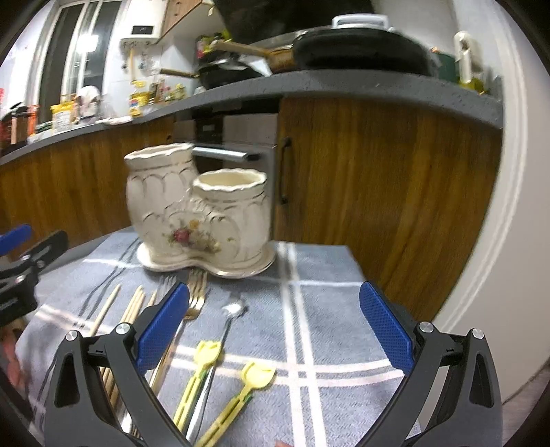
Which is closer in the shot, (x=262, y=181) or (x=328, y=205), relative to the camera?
(x=262, y=181)

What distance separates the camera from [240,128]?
515mm

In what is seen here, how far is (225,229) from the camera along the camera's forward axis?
0.676 feet

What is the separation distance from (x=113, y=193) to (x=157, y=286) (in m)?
1.194

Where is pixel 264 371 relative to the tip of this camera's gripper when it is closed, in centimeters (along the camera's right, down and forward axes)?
(-0.8, 8.6, 1.8)

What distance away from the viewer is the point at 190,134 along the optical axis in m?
0.690

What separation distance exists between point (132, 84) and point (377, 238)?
1942 millimetres

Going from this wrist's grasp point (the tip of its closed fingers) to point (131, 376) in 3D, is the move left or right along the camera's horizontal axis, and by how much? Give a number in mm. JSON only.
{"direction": "left", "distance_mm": 43}

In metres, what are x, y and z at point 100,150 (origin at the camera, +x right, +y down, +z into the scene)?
(-1.000, -0.437, 0.862)

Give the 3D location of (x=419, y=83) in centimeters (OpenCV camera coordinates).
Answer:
(21.4, -20.7, 19.9)

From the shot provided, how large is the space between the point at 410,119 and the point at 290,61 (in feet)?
1.563

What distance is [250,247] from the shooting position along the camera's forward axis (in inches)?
8.96

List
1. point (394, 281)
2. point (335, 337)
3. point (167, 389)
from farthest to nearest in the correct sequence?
point (394, 281)
point (335, 337)
point (167, 389)

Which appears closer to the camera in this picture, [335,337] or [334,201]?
[335,337]

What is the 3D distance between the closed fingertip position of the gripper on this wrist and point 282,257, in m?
0.171

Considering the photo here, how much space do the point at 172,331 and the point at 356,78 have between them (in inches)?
15.23

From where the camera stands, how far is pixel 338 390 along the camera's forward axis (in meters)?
0.129

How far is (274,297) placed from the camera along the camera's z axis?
23.2cm

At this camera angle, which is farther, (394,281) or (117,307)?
(394,281)

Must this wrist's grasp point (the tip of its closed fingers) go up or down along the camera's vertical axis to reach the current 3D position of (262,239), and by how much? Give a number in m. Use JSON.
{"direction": "up", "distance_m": 0.021}

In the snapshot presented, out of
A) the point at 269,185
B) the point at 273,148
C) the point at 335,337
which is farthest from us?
the point at 269,185

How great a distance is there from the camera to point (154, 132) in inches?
37.75

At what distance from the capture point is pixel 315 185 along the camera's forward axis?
42.2 cm

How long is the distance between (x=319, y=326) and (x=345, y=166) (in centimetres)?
28.4

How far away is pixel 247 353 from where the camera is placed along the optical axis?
0.164 metres

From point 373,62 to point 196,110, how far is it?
0.792 metres

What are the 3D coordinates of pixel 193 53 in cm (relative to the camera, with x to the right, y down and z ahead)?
(-66.5, -144.1, 123.9)
